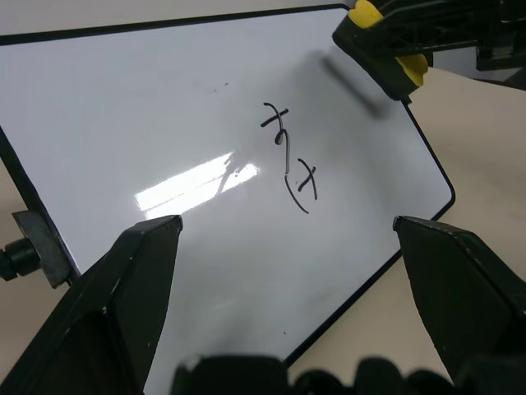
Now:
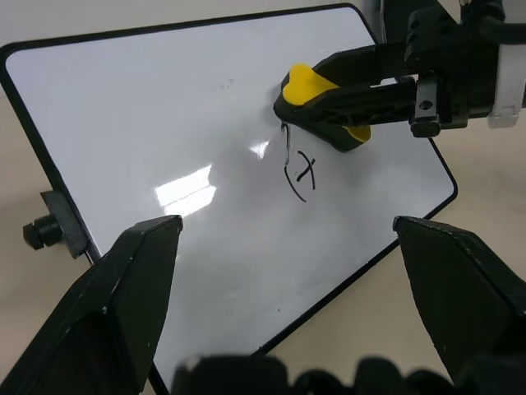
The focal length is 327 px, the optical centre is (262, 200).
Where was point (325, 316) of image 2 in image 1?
[331, 335]
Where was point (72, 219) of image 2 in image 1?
[51, 242]
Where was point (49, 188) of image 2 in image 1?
[23, 208]
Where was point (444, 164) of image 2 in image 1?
[441, 170]
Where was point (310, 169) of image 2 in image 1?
[311, 178]
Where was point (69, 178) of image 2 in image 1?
[47, 195]
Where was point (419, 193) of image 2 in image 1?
[419, 200]
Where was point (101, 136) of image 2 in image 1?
[83, 146]
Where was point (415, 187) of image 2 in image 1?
[415, 194]
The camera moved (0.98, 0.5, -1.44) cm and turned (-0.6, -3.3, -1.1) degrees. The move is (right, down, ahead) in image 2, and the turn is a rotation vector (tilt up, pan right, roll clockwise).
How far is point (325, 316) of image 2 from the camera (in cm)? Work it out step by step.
Same point in image 1: (331, 335)
Lens distortion: small
Corrected for the turn = (331, 335) rotated by (0.6, 3.3, 1.1) degrees = (348, 334)
Disparity in x = 348 − 325 = 23 px
Pixels from centre = 348 − 262 = 86 px
Depth = (focal length × move right − pixels from centre × move ahead) / disparity = (327 × 0.98 − 86 × (-1.44)) / 23 = (320.46 − (-123.84)) / 23 = 444.3 / 23 = 19.3 cm
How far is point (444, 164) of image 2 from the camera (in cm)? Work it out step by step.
Same point in image 1: (441, 170)
Lens distortion: small
Corrected for the turn = (441, 170) rotated by (0.6, 3.3, 1.1) degrees = (467, 169)
Disparity in x = 467 − 444 = 23 px
Pixels from centre = 467 − 262 = 205 px
Depth = (focal length × move right − pixels from centre × move ahead) / disparity = (327 × 0.98 − 205 × (-1.44)) / 23 = (320.46 − (-295.2)) / 23 = 615.66 / 23 = 26.8 cm
